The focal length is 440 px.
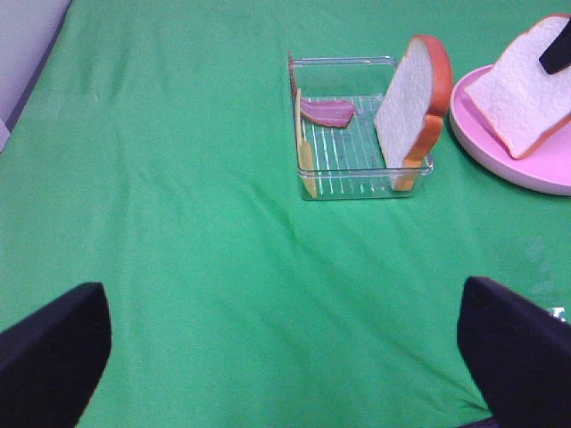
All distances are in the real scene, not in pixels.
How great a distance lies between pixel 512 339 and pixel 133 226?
1.297ft

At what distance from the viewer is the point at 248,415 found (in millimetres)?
331

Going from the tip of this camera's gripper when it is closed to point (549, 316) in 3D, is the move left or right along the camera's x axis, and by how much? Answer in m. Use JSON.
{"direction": "right", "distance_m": 0.057}

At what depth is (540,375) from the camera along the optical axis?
88 millimetres

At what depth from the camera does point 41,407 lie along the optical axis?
0.089 meters

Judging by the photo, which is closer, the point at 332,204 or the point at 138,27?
the point at 332,204

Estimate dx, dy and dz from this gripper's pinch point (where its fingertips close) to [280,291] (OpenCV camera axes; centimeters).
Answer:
(-0.3, 5.5, 27.5)

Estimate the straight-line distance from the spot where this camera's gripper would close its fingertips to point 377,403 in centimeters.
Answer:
26.1

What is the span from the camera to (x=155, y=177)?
1.576ft

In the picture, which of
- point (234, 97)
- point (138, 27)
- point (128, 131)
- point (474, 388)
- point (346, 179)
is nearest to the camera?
point (474, 388)

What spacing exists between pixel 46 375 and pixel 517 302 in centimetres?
10.3

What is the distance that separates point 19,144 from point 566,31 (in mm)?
588

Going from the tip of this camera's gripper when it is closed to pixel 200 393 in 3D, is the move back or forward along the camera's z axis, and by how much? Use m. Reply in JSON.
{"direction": "forward", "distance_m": 0.219}

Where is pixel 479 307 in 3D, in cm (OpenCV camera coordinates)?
(4.9, 2.8, 11.0)

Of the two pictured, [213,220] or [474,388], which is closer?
[474,388]

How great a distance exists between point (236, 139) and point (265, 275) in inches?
7.30

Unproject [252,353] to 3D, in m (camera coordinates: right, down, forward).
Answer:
(-0.026, 0.130, 0.360)

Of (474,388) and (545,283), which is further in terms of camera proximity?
(545,283)

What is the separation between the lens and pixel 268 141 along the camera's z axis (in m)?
0.520

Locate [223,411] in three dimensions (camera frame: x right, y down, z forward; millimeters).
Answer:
(-45, 162, 332)

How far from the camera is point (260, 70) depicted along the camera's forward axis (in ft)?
1.997

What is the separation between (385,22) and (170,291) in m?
0.533

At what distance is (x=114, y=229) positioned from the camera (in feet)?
1.430

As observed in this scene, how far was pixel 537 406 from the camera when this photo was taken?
8.9 centimetres

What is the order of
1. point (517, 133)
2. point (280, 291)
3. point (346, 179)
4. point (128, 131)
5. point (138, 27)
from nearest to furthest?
1. point (280, 291)
2. point (346, 179)
3. point (517, 133)
4. point (128, 131)
5. point (138, 27)

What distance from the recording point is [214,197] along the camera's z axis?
1.524ft

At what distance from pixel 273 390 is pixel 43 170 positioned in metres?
0.341
